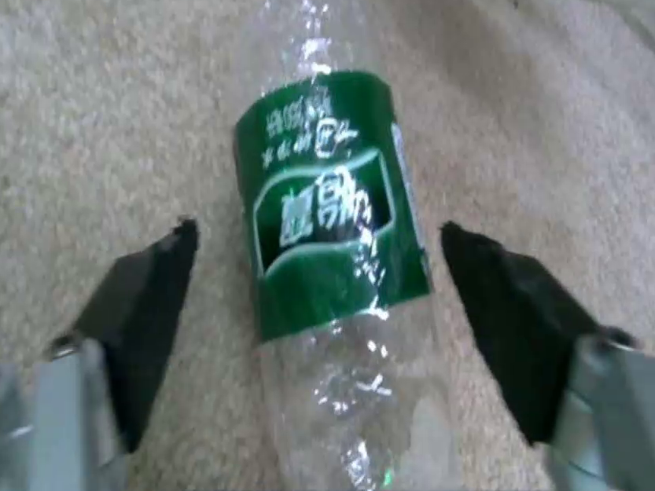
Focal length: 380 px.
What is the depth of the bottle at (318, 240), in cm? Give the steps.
Actual size ≈ 5.3 cm
Endpoints: (249, 249), (417, 228)
Size in the image = √((417 − 249)² + (249 − 228)²) = 169 px
Distance from the camera = focal length × actual size ÷ size in the image = 380 × 5.3 ÷ 169 = 11.9 cm
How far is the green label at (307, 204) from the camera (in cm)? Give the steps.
Actual size ≈ 5.1 cm
Endpoints: (246, 217), (406, 185)
Size in the image = √((406 − 246)² + (217 − 185)²) = 163 px
Distance from the camera = focal length × actual size ÷ size in the image = 380 × 5.1 ÷ 163 = 11.9 cm
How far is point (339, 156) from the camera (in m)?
0.114
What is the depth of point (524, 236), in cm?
23.0
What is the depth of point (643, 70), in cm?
41.0
